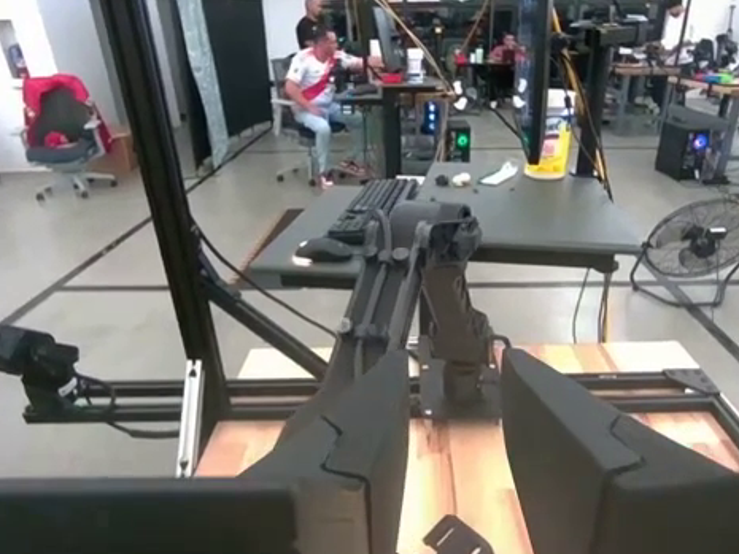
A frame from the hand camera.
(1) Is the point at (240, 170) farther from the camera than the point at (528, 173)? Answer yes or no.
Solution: Yes.
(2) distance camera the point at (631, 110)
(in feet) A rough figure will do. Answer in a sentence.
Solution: It's roughly 22 feet from the lens.
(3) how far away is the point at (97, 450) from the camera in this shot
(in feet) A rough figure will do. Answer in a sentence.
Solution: I'd say 7 feet.
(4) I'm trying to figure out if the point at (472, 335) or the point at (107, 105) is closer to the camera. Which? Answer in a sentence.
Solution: I'd say the point at (472, 335).
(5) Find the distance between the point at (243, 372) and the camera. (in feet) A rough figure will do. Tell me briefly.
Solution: Maybe 3 feet.
